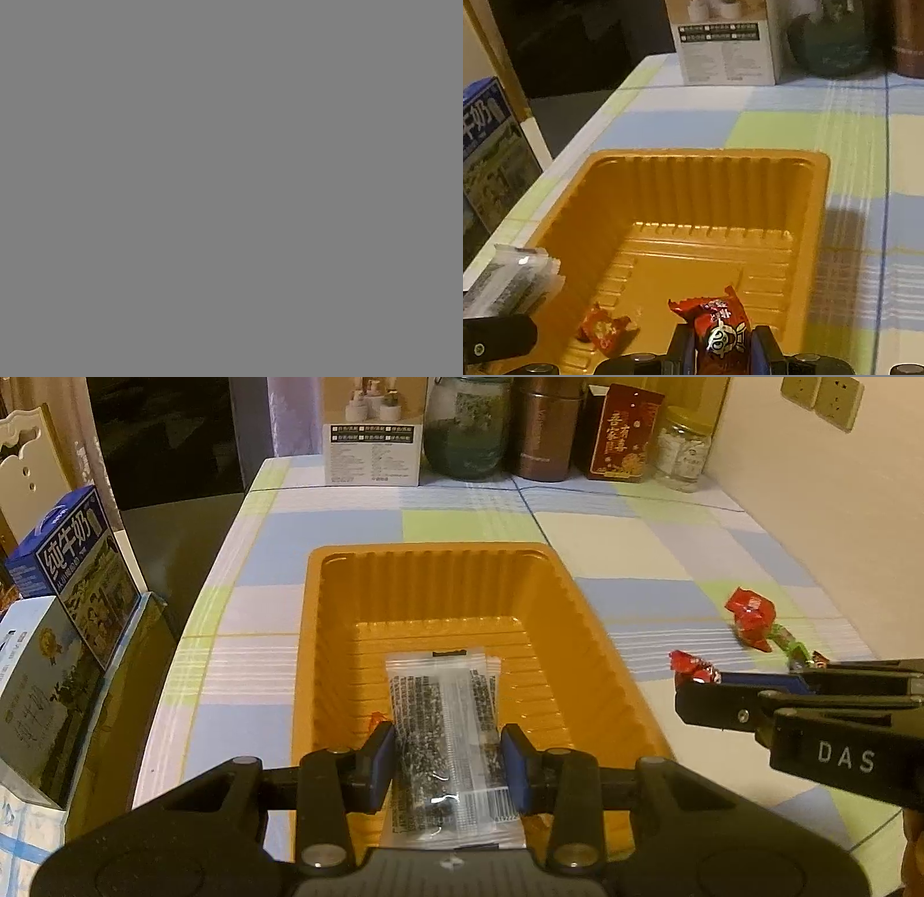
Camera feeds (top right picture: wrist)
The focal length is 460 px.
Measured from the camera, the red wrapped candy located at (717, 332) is 14 cm away.
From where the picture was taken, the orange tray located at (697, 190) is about 41 cm away.
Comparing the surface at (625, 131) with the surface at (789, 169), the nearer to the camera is the surface at (789, 169).
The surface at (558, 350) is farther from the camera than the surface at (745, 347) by 20 cm.
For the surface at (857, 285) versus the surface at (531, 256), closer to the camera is the surface at (531, 256).
